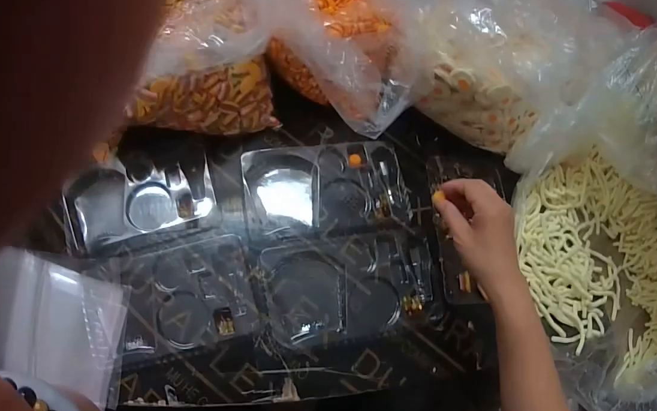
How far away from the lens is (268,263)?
0.408 metres

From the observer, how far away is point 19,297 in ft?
1.074

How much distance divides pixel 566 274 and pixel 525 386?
0.223 m

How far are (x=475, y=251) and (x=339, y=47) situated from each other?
10.03 inches

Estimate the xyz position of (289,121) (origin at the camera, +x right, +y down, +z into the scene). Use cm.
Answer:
(-5.3, -11.7, 50.1)

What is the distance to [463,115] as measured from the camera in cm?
46.3

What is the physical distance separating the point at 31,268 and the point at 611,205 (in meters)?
0.868

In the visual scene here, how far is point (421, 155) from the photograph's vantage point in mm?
501

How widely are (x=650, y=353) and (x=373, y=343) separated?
516mm

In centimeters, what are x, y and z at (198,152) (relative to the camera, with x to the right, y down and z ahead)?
(-15.8, -6.8, 42.8)

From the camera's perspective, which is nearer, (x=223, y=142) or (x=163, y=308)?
(x=163, y=308)

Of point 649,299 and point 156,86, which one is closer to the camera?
point 156,86

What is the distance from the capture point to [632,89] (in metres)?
0.334

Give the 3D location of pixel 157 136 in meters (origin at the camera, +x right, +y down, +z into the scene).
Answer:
(-0.217, -0.093, 0.431)

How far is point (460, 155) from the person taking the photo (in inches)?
20.15

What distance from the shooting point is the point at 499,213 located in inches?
13.09

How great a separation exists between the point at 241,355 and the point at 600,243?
1.881ft

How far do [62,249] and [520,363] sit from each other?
53.0cm

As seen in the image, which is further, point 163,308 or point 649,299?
point 649,299

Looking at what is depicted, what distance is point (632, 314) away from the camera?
45.1 cm

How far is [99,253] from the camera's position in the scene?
1.225 ft
